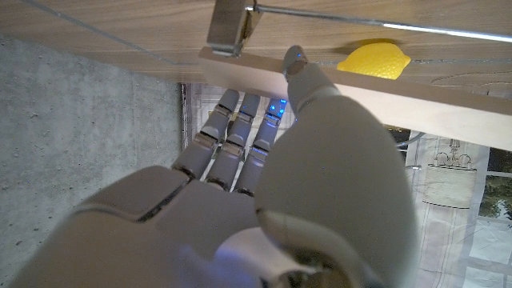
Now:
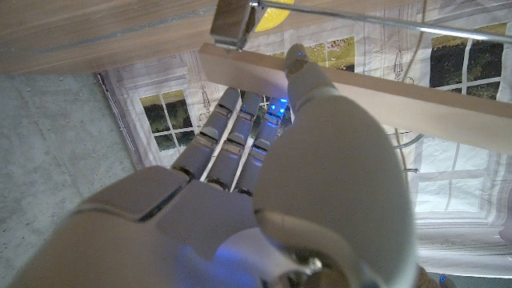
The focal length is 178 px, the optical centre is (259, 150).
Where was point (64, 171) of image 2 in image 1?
[135, 153]
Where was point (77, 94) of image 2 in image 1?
[163, 96]
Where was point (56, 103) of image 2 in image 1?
[149, 99]
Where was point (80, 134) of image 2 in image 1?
[154, 127]
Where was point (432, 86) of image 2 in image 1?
[491, 169]
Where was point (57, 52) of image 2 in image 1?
[180, 65]
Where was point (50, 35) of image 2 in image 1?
[193, 55]
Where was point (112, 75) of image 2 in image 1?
[193, 88]
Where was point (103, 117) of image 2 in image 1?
[173, 118]
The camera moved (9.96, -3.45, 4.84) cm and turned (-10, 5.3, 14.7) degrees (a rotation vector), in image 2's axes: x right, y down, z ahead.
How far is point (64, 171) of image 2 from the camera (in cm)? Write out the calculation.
Match in image 1: (135, 153)
Lens distortion: small
Without the rotation = (135, 153) rotated by (10, -5.3, -14.7) degrees = (111, 157)
Disparity in x = 111 − 64 = 47 px
Pixels from centre = 111 − 259 = -148 px
Depth = (focal length × move right − pixels from centre × move ahead) ÷ disparity = (178 × 9.96 − (-148) × 4.84) ÷ 47 = (1772.88 − (-716.32)) ÷ 47 = 2489.2 ÷ 47 = 53.0 cm
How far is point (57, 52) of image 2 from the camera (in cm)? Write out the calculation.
Match in image 1: (180, 65)
Lens distortion: small, but non-square pixels can throw off triangulation
Estimated depth ≈ 34.4 cm
